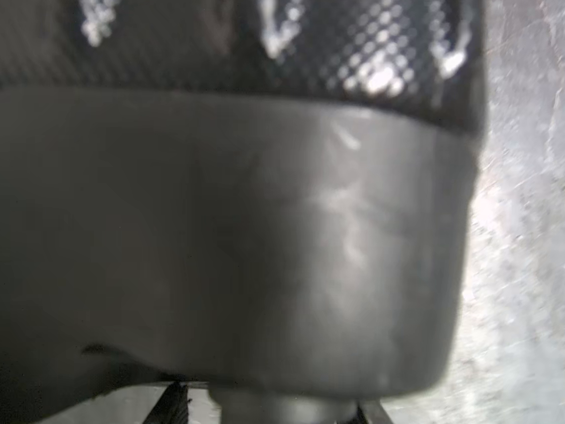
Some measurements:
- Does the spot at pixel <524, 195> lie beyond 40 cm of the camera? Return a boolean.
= False
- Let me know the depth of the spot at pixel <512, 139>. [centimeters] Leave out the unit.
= 25.2
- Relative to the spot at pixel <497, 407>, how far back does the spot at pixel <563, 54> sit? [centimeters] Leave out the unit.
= 4.5
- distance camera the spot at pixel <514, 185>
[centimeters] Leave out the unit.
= 24.6
